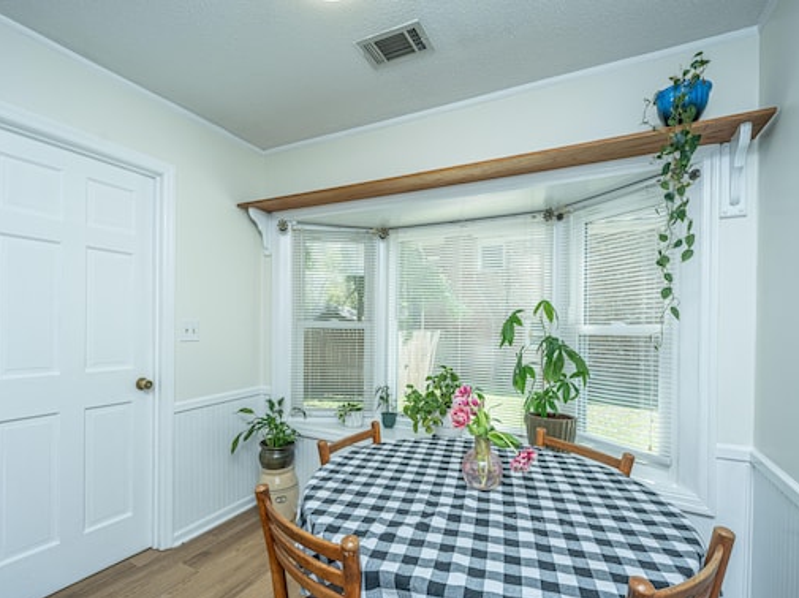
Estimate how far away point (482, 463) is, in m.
1.334
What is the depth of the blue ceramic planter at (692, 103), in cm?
159.7
